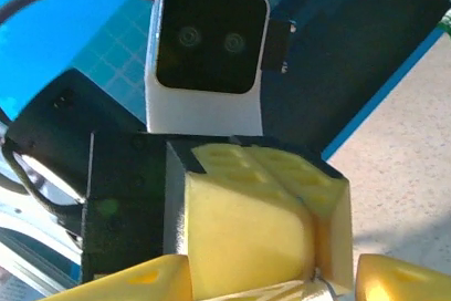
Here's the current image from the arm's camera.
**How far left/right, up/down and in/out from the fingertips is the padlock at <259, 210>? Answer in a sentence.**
It's 0.1 inches to the left, 0.2 inches up and 0.6 inches forward.

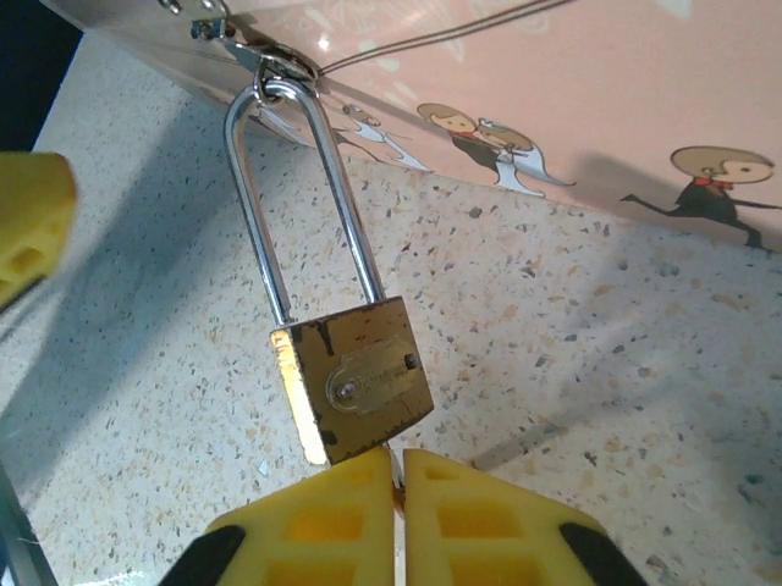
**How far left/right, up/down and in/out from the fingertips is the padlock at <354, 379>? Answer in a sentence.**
It's 0.3 inches to the left, 0.8 inches up and 0.2 inches forward.

